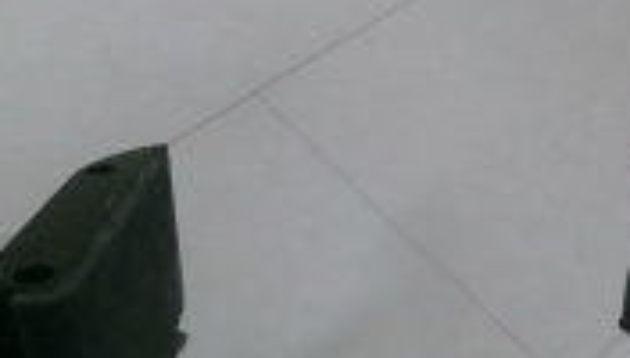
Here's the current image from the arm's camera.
Compute the depth of point 474,152 in camera coordinates. Answer in a sentence.
=> I'd estimate 17.3cm.
Quick one: depth of point 588,273? Tell me briefly.
=> Around 15.7cm.
If I drew a straight line from point 474,152 to point 73,255, how long would it be? Answer in a sentence.
=> It comes to 10.9cm.
Tell me the distance from the viewpoint to point 245,252. Answer in a sentence.
=> It's roughly 15.4cm from the lens.
Compute the depth of point 248,338 in camera coordinates. Answer in a sentence.
=> It's roughly 14.4cm from the lens.
